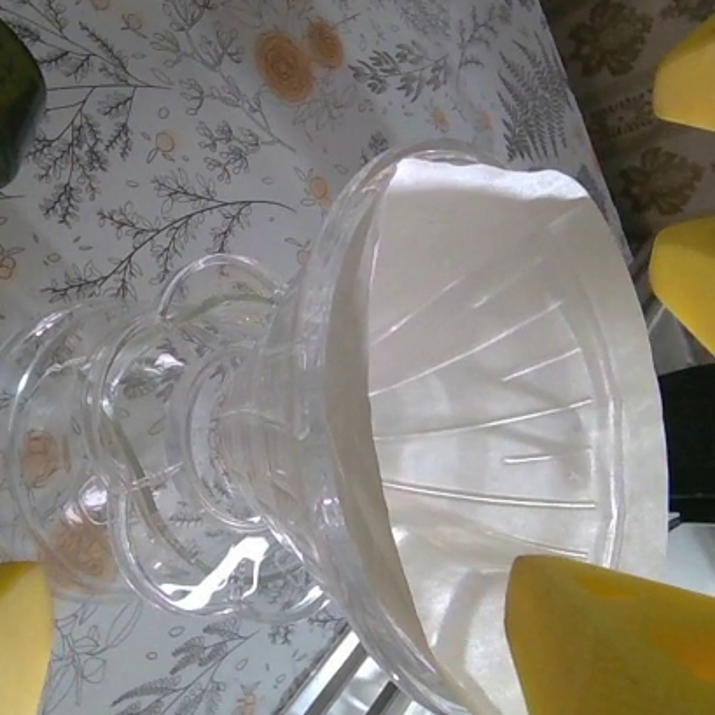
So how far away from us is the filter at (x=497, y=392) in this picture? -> 16.9 cm
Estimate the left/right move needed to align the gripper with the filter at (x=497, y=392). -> 5.5 cm to the right
